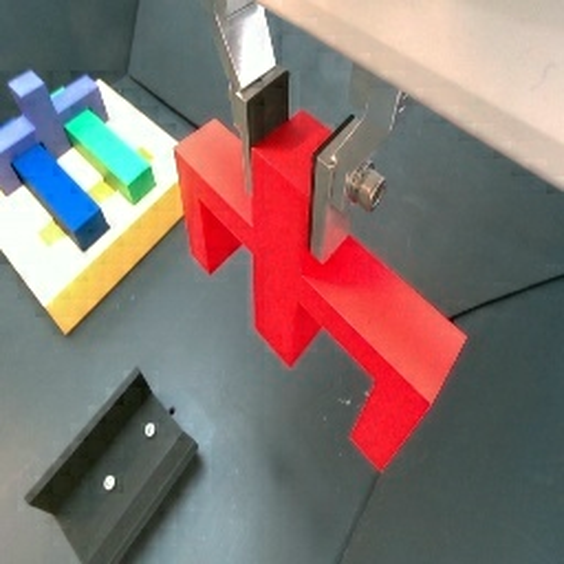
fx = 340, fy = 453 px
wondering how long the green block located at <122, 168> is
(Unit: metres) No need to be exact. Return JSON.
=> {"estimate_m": 0.14}
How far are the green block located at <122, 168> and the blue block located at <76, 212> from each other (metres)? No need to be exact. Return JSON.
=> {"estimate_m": 0.07}
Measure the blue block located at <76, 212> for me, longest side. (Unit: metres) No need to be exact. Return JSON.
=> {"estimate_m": 0.14}
